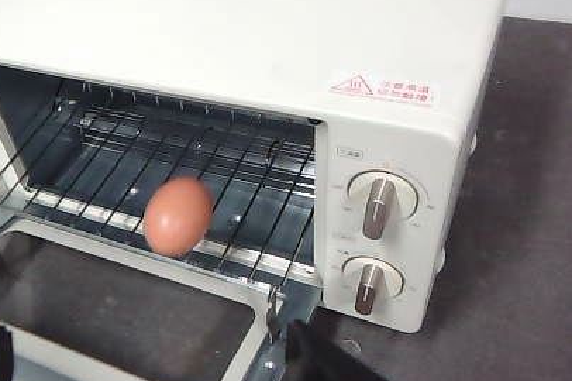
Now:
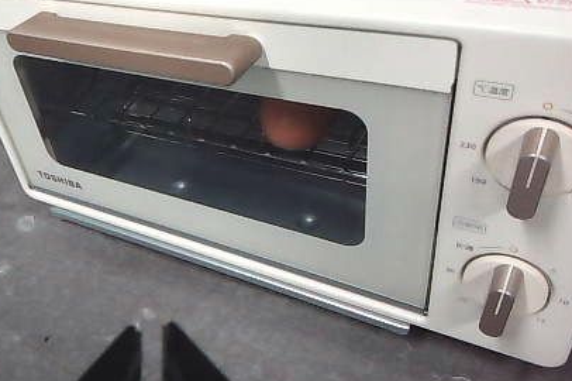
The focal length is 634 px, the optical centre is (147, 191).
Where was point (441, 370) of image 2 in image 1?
[336, 335]
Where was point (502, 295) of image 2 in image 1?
[367, 288]
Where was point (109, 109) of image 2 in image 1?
[67, 127]
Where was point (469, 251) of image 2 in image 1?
[346, 255]
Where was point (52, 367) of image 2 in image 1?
hidden
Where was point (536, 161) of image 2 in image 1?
[377, 204]
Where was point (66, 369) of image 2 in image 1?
hidden
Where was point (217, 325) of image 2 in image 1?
[167, 310]
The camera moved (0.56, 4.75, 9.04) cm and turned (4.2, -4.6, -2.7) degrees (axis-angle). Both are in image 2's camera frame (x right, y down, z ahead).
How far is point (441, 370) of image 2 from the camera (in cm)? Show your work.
In image 1: (336, 335)
Lens distortion: small
Corrected for the turn = (336, 335) rotated by (-4.2, 4.6, 2.7) degrees = (389, 400)
Disparity in x = 389 − 441 = -52 px
Pixels from centre = 389 − 147 = 242 px
Depth = (focal length × move right − pixels from centre × move ahead) / disparity = (634 × 0.56 − 242 × 9.04) / (-52) = (355.04 − 2187.68) / (-52) = -1832.64 / (-52) = 35.2 cm
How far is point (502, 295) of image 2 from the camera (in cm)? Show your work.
In image 1: (367, 288)
Lens distortion: small
Corrected for the turn = (367, 288) rotated by (-4.2, 4.6, 2.7) degrees = (423, 352)
Disparity in x = 423 − 502 = -79 px
Pixels from centre = 423 − 147 = 276 px
Depth = (focal length × move right − pixels from centre × move ahead) / disparity = (634 × 0.56 − 276 × 9.04) / (-79) = (355.04 − 2495.04) / (-79) = -2140 / (-79) = 27.1 cm
